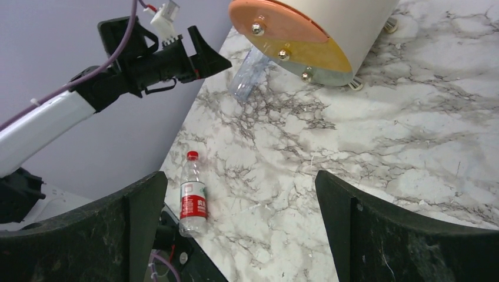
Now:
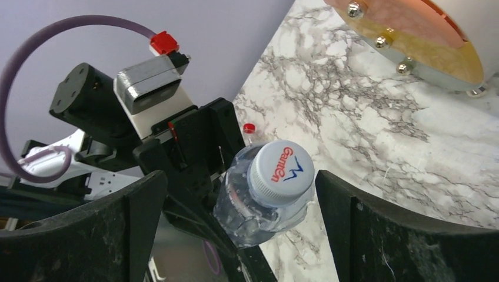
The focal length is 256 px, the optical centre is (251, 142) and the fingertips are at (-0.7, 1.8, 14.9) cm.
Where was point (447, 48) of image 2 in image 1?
[321, 45]
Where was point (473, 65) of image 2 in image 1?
[339, 55]
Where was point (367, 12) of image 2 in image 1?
[266, 30]
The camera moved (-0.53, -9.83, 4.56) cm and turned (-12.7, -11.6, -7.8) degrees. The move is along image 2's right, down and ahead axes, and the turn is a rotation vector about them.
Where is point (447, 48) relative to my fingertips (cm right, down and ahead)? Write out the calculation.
Match in image 1: (321, 45)
Lens distortion: small
With the camera's turn undone = (321, 45) rotated by (12.7, 11.6, 7.8) degrees = (414, -23)
Parallax in y = -23 - 48 = -71 px
Pixels from centre = -23 - 142 = -165 px
Depth = (focal length * move down - pixels from centre * move ahead) / parallax = (256 * (-9.83) - (-165) * 4.56) / (-71) = (-2516.48 - (-752.4)) / (-71) = -1764.08 / (-71) = 24.8 cm
Right of the camera: about 19.3 cm
Down from the camera: about -9.3 cm
Offset = (right, down, depth) - fingertips = (19.3, -9.3, 24.8) - (-0.7, 1.8, 14.9) = (20.0, -11.1, 9.9) cm
Between the fingers? no
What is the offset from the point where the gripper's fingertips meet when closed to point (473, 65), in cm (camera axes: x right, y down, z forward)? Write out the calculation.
Match in image 1: (339, 55)
Lens distortion: small
With the camera's turn undone = (339, 55) rotated by (12.7, 11.6, 7.8) degrees = (435, -9)
Parallax in y = -9 - 65 = -74 px
Pixels from centre = -9 - 142 = -151 px
Depth = (focal length * move down - pixels from centre * move ahead) / parallax = (256 * (-9.83) - (-151) * 4.56) / (-74) = (-2516.48 - (-688.56)) / (-74) = -1827.92 / (-74) = 24.7 cm
Right of the camera: about 21.8 cm
Down from the camera: about -7.6 cm
Offset = (right, down, depth) - fingertips = (21.8, -7.6, 24.7) - (-0.7, 1.8, 14.9) = (22.5, -9.4, 9.8) cm
Between the fingers? no
